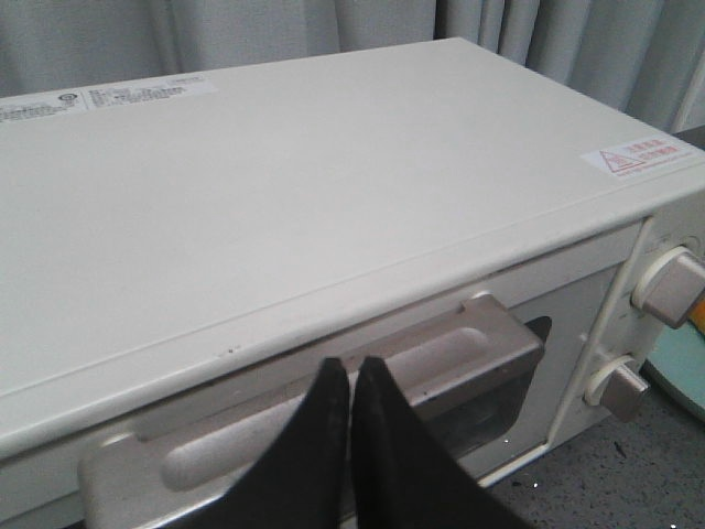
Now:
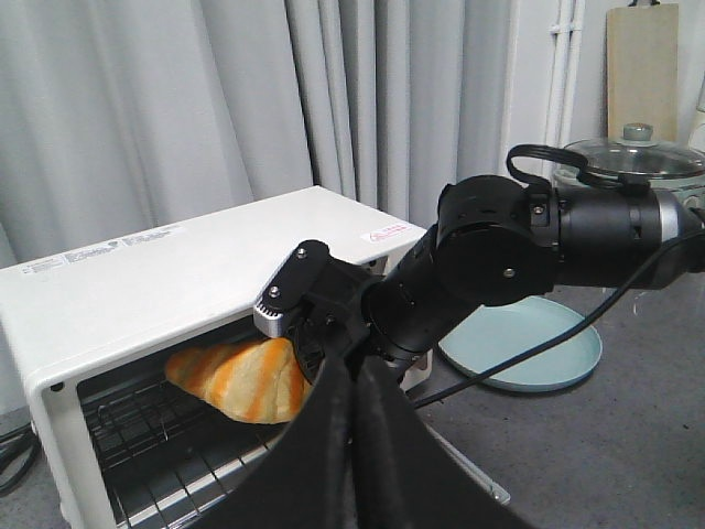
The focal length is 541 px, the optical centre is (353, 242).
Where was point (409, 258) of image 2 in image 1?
moved
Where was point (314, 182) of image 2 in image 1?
[435, 36]
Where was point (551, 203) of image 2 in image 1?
moved
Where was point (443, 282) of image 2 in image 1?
moved
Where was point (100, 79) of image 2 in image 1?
out of view
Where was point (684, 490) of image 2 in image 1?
out of view
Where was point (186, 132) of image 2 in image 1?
out of view
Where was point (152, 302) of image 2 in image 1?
[92, 271]
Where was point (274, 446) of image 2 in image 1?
on the gripper
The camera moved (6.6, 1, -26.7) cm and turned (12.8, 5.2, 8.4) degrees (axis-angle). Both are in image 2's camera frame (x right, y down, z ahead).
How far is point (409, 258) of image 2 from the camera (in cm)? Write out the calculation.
Match in image 1: it moved, so can't triangulate
Estimated depth ~ 34.0 cm
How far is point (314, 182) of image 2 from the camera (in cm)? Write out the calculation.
Match in image 1: (435, 36)
Lens distortion: small
Corrected for the turn = (435, 36) rotated by (-12.8, -5.2, -8.4) degrees = (362, 161)
Parallax in x = 362 - 314 = 48 px
Pixels from centre = 362 - 353 = 9 px
Depth = (focal length * move right - pixels from centre * move ahead) / parallax = (541 * 6.6 - 9 * (-26.7)) / 48 = (3570.6 - (-240.3)) / 48 = 3810.9 / 48 = 79.4 cm
